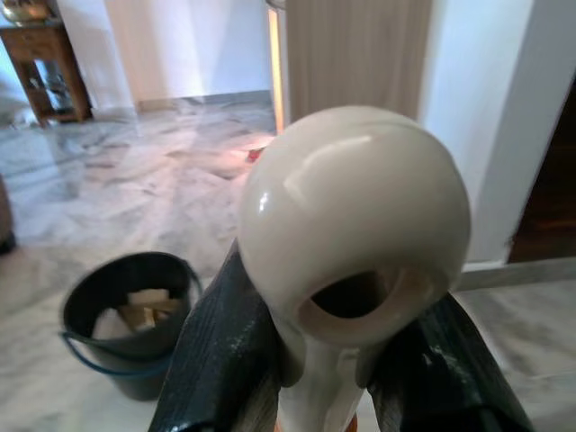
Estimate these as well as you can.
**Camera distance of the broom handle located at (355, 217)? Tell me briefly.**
Close to 5.6 centimeters.

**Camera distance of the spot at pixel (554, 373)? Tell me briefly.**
Close to 89.6 centimeters.

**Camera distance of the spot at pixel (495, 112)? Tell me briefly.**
Close to 90.3 centimeters.

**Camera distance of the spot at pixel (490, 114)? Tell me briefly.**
Close to 91.7 centimeters.

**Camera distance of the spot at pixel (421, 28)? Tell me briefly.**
Close to 113.5 centimeters.

